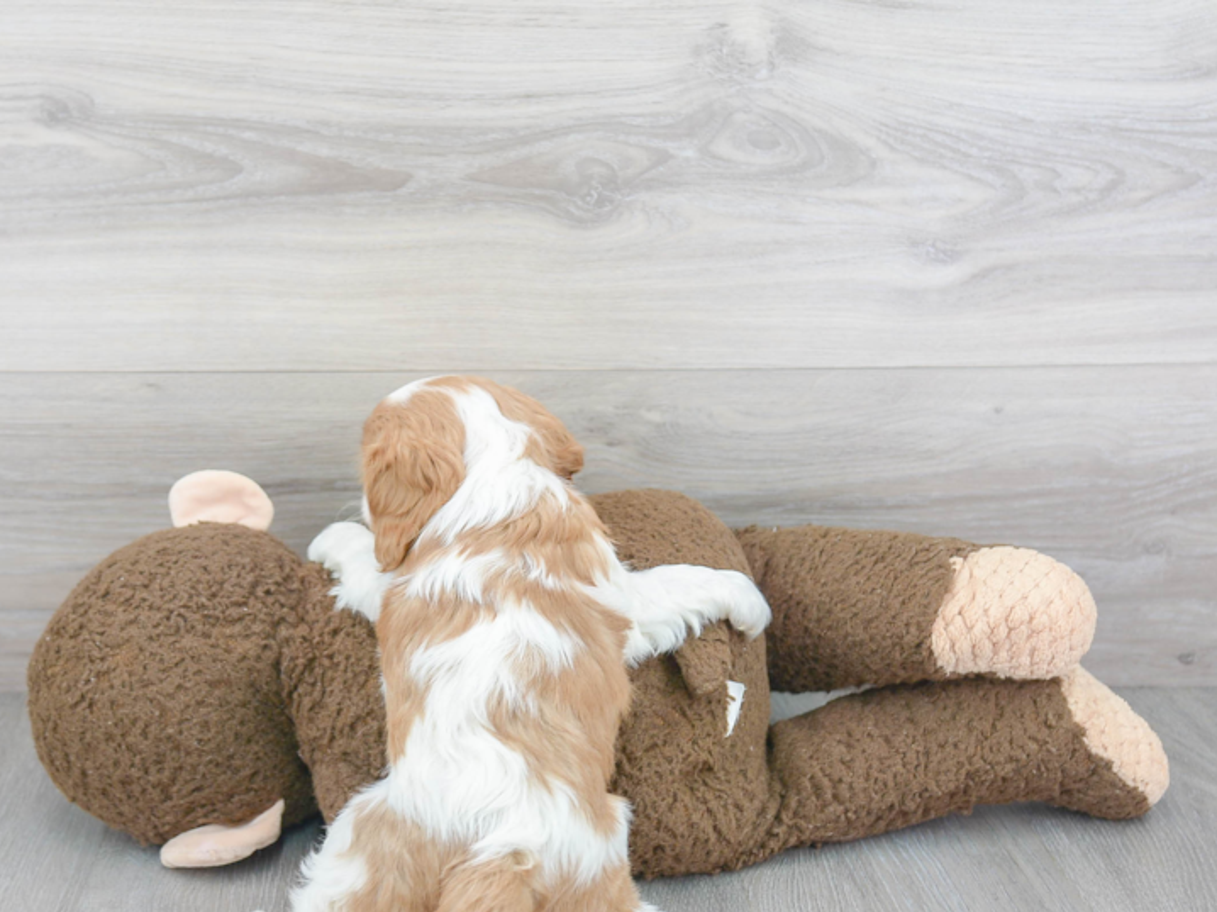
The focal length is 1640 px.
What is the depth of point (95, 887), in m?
0.872
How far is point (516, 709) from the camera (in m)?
0.760
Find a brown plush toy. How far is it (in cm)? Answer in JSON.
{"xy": [705, 768], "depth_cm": 86.4}
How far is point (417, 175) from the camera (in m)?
0.941
